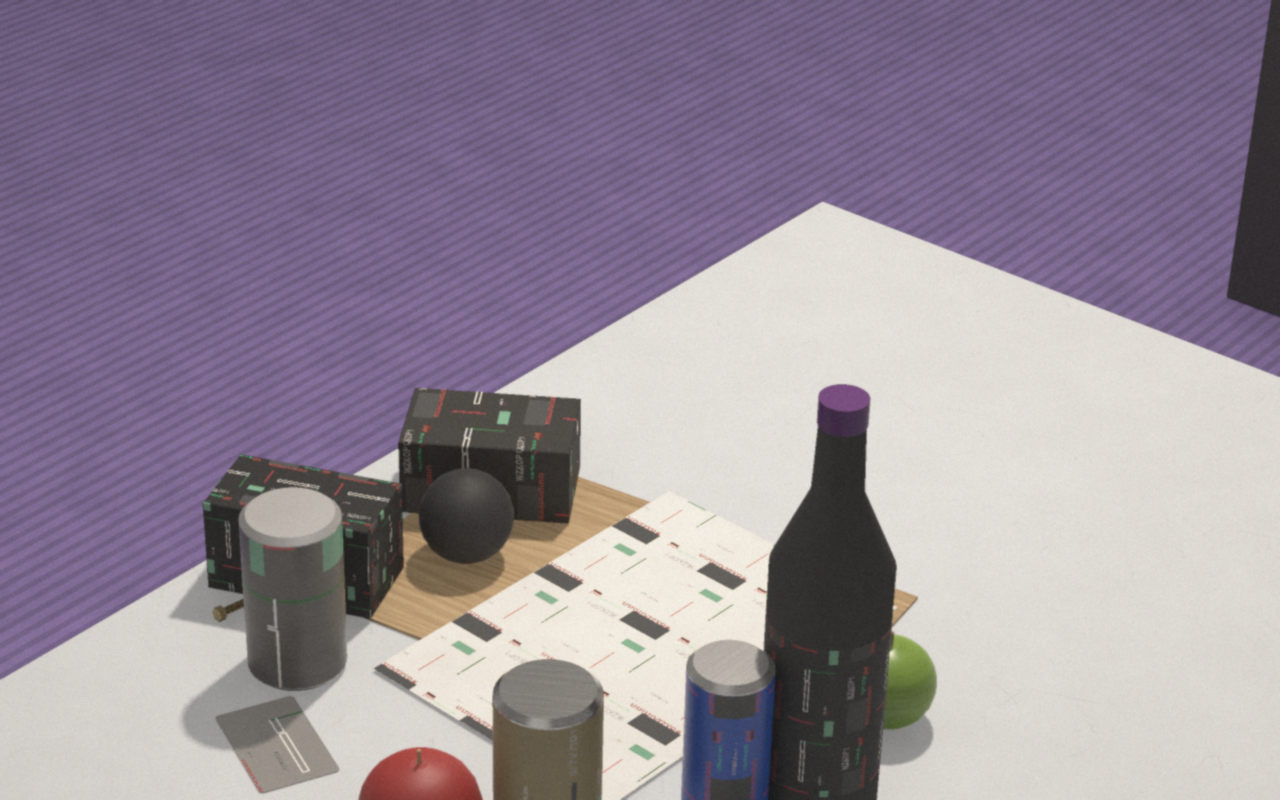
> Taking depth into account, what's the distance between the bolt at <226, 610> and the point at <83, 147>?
Somewhere around 2.31 metres.
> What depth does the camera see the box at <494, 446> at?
It's 2.00 metres away.
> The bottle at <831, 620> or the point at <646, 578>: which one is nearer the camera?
The bottle at <831, 620>.
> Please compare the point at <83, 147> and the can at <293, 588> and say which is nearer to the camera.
The can at <293, 588> is nearer the lens.
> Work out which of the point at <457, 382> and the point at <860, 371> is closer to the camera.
That's the point at <860, 371>.
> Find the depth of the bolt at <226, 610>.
Its depth is about 1.92 metres.
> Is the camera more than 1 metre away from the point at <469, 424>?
Yes.
